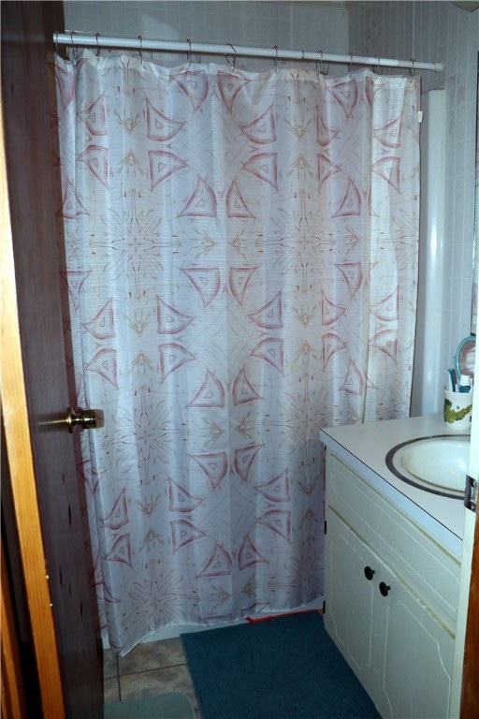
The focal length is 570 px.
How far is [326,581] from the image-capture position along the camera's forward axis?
6.23 ft

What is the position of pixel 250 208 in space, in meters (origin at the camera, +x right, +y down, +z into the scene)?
(0.03, -0.48, 1.78)

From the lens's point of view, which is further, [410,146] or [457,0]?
[410,146]

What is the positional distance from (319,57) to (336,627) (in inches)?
70.7

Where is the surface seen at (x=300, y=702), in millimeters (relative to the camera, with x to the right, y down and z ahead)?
(188, 1051, 1732)

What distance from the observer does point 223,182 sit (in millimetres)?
1742

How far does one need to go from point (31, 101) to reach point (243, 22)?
5.10ft

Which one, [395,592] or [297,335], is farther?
[297,335]

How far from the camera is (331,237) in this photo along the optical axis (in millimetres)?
1856

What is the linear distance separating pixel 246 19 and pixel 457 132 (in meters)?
0.99

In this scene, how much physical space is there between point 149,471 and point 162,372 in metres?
0.35

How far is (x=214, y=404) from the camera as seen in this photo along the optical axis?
6.13 feet

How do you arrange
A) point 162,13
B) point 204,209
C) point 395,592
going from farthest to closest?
point 162,13 → point 204,209 → point 395,592

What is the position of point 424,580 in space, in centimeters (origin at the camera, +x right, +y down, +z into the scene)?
(43, 52, 132)

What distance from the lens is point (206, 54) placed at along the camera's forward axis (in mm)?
1970

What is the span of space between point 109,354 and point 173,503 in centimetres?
56

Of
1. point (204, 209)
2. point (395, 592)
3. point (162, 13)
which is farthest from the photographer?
point (162, 13)

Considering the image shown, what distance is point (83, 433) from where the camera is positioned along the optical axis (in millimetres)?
1803

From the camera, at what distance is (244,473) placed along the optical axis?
1.96 meters

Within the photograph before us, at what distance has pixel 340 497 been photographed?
173cm

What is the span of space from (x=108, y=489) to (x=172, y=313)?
61 cm

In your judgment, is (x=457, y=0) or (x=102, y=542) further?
(x=102, y=542)

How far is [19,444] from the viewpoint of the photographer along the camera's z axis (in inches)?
28.5
